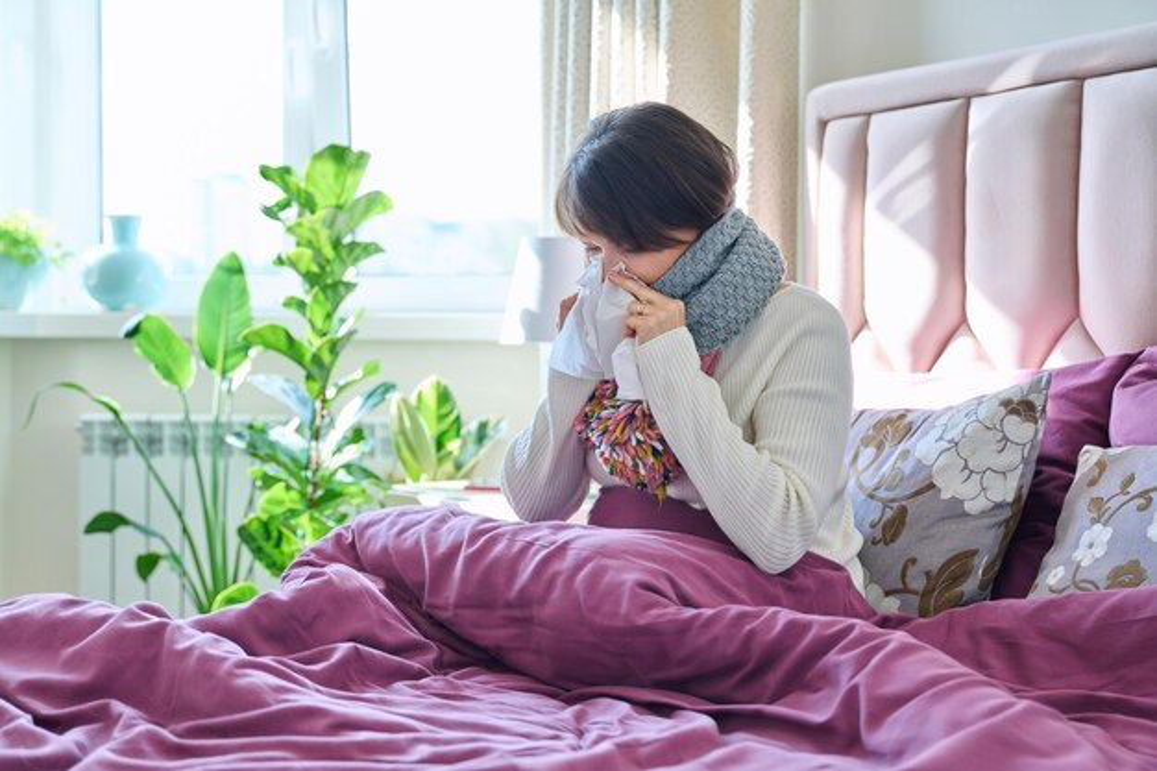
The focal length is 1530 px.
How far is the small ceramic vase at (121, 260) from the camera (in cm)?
388.1
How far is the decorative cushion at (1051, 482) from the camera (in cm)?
210.0
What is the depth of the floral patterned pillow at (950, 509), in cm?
196.9
